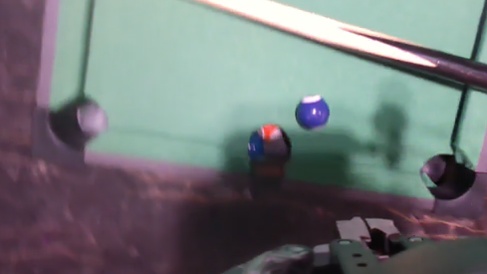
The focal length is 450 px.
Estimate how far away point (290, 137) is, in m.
0.362
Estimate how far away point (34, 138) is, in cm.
33.3
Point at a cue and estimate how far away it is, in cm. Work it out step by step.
Pixel: (365, 43)
Edges: (321, 43), (328, 18)
Apparent size = √((328 − 321)² + (43 − 18)²) = 26 px
Actual size ≈ 1.8 cm
Depth = focal length × actual size / apparent size = 450 × 1.8 / 26 = 31.2 cm
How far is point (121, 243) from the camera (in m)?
0.427
